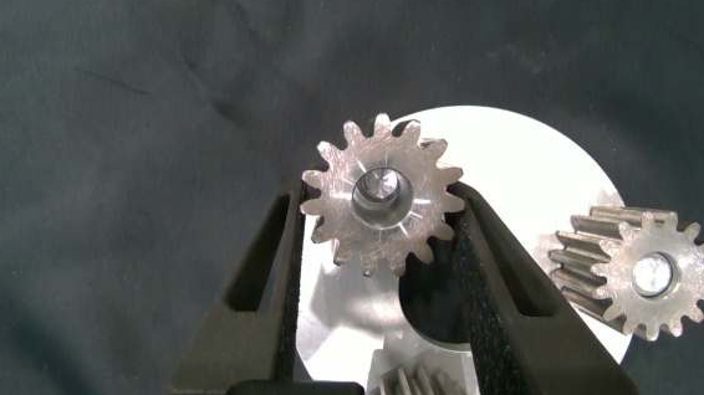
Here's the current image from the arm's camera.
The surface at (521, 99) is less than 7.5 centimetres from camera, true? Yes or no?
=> No
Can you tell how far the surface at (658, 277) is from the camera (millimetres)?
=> 130 millimetres
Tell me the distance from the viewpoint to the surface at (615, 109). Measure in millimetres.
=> 162 millimetres
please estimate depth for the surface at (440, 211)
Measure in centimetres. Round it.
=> 10 centimetres
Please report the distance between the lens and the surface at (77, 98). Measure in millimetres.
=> 156 millimetres
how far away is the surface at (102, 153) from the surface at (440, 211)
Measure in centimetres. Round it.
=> 13 centimetres
